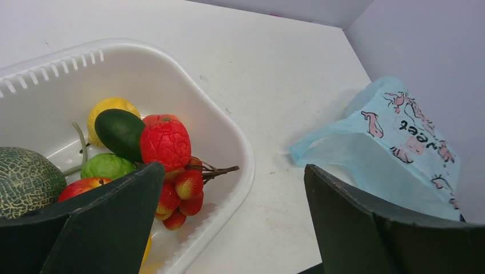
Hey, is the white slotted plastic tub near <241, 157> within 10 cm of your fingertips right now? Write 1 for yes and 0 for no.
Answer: 0
